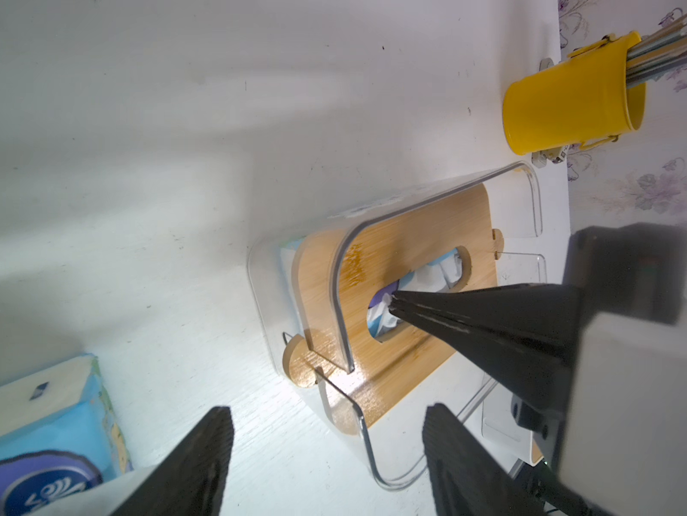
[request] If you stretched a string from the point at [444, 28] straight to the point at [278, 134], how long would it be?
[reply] The point at [444, 28] and the point at [278, 134] sit about 9.4 in from each other.
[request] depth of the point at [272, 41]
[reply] From where the picture was taken, the point at [272, 41] is about 7.8 in away.
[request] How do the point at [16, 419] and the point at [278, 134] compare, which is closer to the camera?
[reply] Checking the point at [16, 419] against the point at [278, 134], the one with less depth is the point at [16, 419].
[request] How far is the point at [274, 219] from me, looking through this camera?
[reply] From the lens, the point at [274, 219] is about 8.0 in away.
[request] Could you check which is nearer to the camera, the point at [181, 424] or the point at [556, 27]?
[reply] In the comparison between the point at [181, 424] and the point at [556, 27], the closer to the camera is the point at [181, 424].
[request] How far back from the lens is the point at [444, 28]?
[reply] The depth of the point at [444, 28] is 12.2 in.
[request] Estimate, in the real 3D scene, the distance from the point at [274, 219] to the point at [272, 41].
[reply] As the crow flies, the point at [274, 219] to the point at [272, 41] is 4.6 in.
